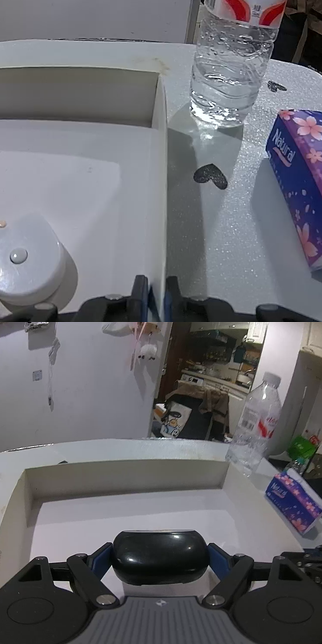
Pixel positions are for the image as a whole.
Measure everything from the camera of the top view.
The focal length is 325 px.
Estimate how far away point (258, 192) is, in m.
0.246
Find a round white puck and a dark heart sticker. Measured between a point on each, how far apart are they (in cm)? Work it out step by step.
Round white puck: pixel (24, 256), depth ~ 17.2 cm
Dark heart sticker: pixel (209, 174), depth ~ 25.3 cm
Difference in the image plane ~ 12.9 cm
Depth difference = 25.3 - 17.2 = 8.1 cm
Distance = sqrt(difference in the image plane**2 + depth difference**2) = sqrt(12.9**2 + 8.1**2) = 15.2 cm
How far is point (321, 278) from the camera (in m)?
0.201
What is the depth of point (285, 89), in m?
0.358
